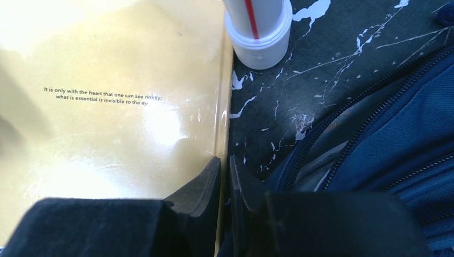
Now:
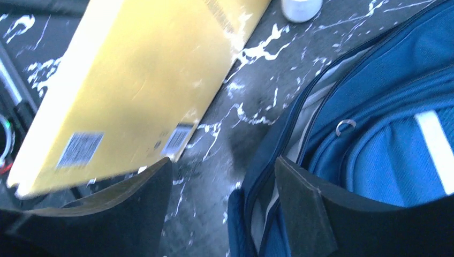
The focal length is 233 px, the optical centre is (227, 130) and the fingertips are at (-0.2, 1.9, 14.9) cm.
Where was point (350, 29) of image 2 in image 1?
[334, 74]
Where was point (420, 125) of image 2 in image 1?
out of view
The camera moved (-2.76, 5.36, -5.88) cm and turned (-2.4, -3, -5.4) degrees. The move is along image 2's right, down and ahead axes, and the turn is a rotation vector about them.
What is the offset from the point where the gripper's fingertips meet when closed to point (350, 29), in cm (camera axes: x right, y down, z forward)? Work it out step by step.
Same point in image 1: (334, 74)
Lens distortion: small
With the camera's turn undone = (334, 74) rotated by (2.4, 3, 5.4) degrees = (356, 73)
Parallax in y = 73 − 29 = 44 px
Pixels from centre = 73 − 130 = -57 px
Depth = (focal length × move down − pixels from centre × move ahead) ÷ parallax = (233 × 5.36 − (-57) × (-5.88)) ÷ 44 = (1248.88 − 335.16) ÷ 44 = 913.72 ÷ 44 = 20.8 cm
Right of the camera ≈ 11.1 cm
Down from the camera ≈ -9.2 cm
From the fingertips = (right, down, depth) − fingertips = (11.1, -9.2, 20.8) − (-0.2, 1.9, 14.9) = (11.3, -11.1, 5.9) cm
Would the fingertips close on that exact spot? no
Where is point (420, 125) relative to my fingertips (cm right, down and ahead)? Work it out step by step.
Same point in image 1: out of view, so can't triangulate
Estimated depth ≈ 13.3 cm
Right of the camera ≈ 11.2 cm
Down from the camera ≈ -0.3 cm
From the fingertips = (right, down, depth) − fingertips = (11.2, -0.3, 13.3) − (-0.2, 1.9, 14.9) = (11.4, -2.2, -1.6) cm
Would the fingertips close on that exact spot? no
